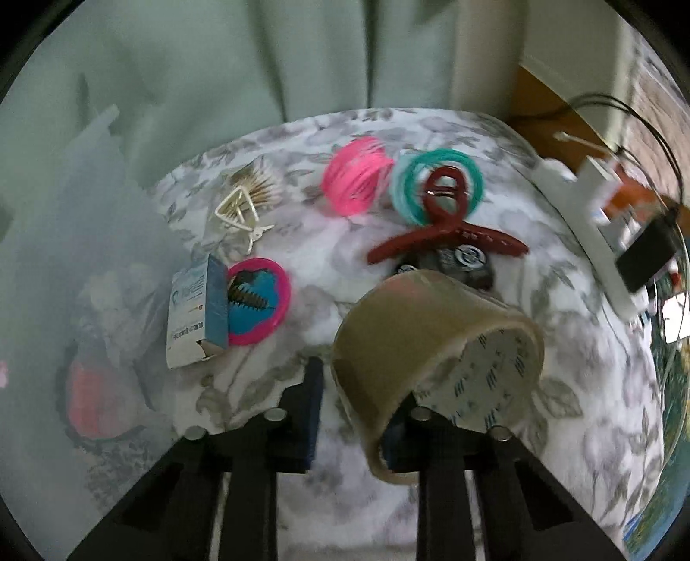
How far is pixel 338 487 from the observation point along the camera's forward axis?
12.5cm

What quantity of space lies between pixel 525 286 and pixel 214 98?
392mm

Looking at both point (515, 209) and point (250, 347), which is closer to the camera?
point (250, 347)

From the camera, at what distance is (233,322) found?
18.0 centimetres

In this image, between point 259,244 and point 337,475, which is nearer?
point 337,475

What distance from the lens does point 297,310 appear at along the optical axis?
18.2 cm

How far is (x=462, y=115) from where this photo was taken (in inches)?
11.47

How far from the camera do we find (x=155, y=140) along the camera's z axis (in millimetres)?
254

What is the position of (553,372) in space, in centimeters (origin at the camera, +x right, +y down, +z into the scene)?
(14.4, 5.3, 13.4)

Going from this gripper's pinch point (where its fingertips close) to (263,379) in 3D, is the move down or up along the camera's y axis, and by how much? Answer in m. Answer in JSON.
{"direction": "down", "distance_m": 0.021}

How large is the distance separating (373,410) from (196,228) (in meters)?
0.255

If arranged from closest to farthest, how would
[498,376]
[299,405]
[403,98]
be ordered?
[299,405] < [498,376] < [403,98]

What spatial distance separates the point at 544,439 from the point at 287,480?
6.57 inches

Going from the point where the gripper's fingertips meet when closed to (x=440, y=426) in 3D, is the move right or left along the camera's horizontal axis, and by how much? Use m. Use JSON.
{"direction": "right", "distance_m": 0.030}

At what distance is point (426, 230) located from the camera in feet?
0.539

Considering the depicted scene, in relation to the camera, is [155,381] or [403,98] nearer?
[155,381]

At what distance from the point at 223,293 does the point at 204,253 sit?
69mm

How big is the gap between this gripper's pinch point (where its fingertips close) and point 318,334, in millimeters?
46

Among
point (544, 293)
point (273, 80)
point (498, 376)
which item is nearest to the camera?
point (498, 376)

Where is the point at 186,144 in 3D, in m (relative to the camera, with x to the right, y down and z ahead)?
(-0.225, -0.215, 0.280)

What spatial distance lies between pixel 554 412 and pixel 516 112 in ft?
1.213

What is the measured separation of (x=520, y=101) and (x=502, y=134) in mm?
64

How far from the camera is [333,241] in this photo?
20.6cm

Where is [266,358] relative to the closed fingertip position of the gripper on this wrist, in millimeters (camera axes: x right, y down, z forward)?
(-52, 8, 38)

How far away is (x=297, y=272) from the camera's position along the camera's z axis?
197mm

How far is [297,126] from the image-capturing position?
29.3 cm

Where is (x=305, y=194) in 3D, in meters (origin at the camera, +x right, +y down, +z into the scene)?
(-0.037, -0.096, 0.238)
